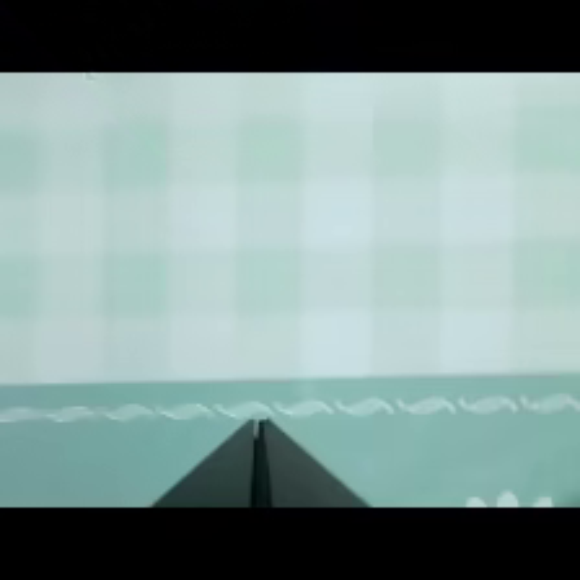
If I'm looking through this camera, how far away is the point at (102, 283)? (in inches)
14.7 in
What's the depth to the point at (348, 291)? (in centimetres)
36.4 cm
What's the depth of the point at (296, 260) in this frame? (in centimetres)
36.6 cm
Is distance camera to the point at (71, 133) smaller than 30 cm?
no
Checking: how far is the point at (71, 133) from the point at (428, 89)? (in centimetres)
22.3 cm
